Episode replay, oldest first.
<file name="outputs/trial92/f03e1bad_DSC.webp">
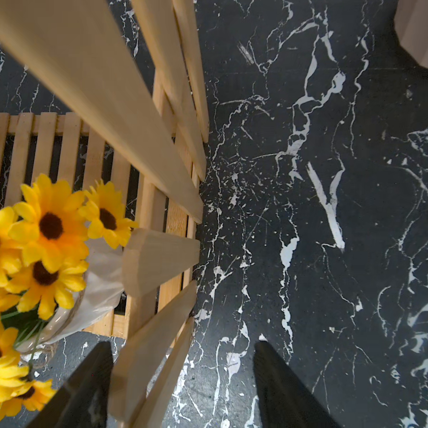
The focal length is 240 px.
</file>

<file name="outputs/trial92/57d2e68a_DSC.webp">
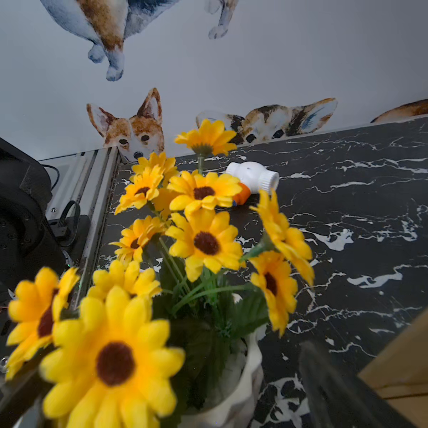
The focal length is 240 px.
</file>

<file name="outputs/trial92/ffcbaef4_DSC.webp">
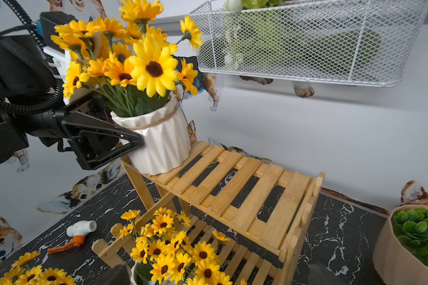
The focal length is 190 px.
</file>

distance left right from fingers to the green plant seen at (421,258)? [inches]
13 to the right
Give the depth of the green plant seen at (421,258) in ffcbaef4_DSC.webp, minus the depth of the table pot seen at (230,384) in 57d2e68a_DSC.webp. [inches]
7
